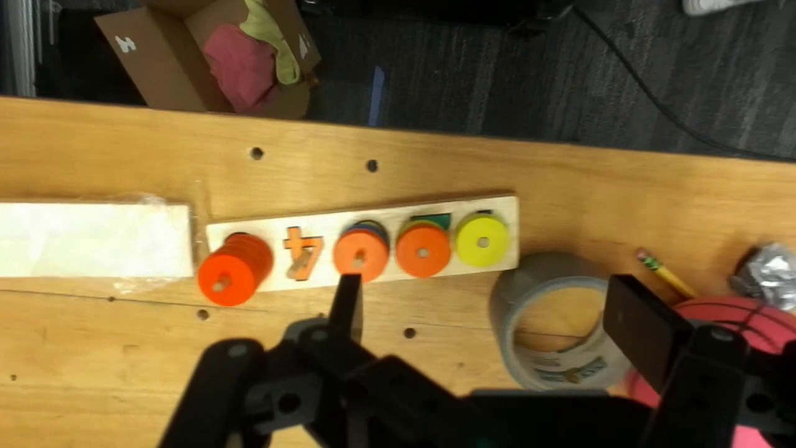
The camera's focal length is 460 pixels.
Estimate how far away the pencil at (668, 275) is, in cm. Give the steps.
Actual size ≈ 5.6 cm
Edge pixels: (636, 250), (695, 296)
Apparent size = √((695 - 636)² + (296 - 250)²) = 75 px
Depth = focal length × actual size / apparent size = 460 × 5.6 / 75 = 34.3 cm
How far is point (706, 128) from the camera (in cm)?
119.7
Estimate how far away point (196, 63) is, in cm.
108.8
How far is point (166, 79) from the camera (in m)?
1.002
